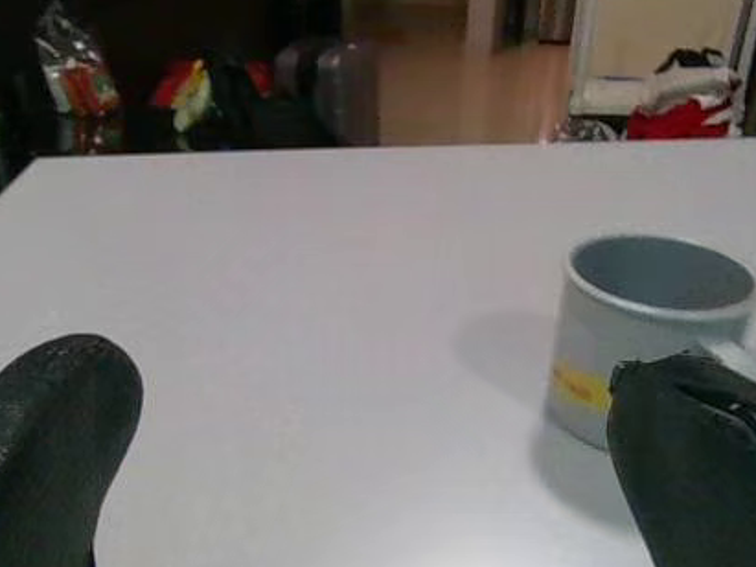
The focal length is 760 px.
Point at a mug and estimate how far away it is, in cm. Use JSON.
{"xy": [641, 282], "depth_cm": 34.5}
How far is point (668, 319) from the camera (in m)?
0.28
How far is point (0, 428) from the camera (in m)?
0.07
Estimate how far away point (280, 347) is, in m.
0.42
